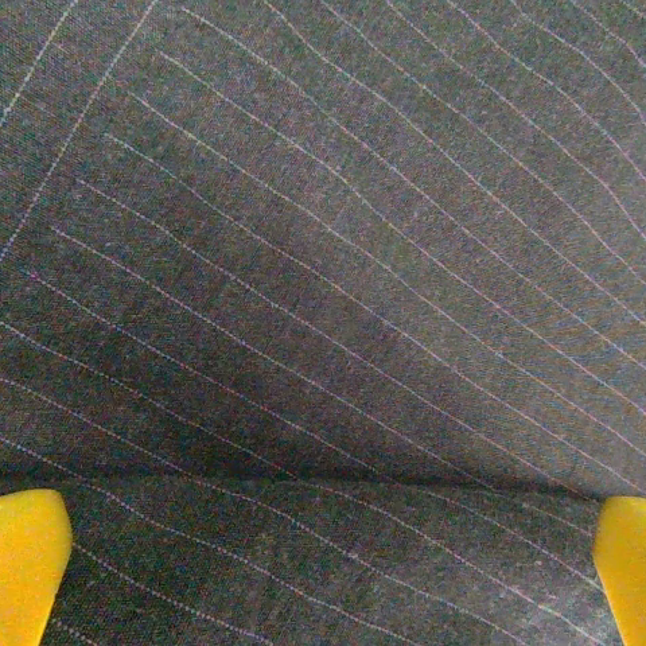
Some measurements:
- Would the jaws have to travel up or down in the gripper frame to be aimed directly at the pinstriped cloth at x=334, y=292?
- up
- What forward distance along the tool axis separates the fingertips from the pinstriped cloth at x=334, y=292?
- 5.6 cm
